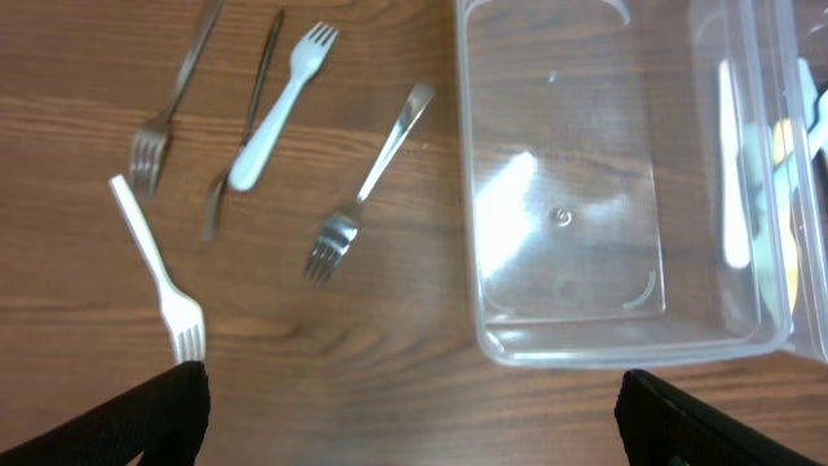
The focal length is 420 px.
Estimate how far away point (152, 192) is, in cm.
33.8
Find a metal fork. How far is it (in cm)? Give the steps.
Position in the image: (340, 228)
Opposite edges: (313, 278), (419, 84)
Span in the image = sqrt((419 - 313)**2 + (278 - 84)**2) = 221 px
True span ~ 18.3 cm
Distance = focal length * true span / span in the image = 420 * 18.3 / 221 = 34.8 cm
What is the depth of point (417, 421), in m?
0.325
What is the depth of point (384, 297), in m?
0.335
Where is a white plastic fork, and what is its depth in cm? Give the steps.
Position in the image: (312, 49)
Opposite edges: (237, 189), (325, 23)
Span in the image = sqrt((325 - 237)**2 + (189 - 23)**2) = 188 px
True span ~ 15.9 cm
Distance = focal length * true span / span in the image = 420 * 15.9 / 188 = 35.5 cm
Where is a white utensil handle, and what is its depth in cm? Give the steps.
Position in the image: (249, 166)
Opposite edges: (234, 189), (299, 81)
Span in the image = sqrt((299 - 234)**2 + (189 - 81)**2) = 126 px
True span ~ 10.3 cm
Distance = focal length * true span / span in the image = 420 * 10.3 / 126 = 34.3 cm
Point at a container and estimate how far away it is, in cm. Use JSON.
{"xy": [611, 285], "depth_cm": 34.1}
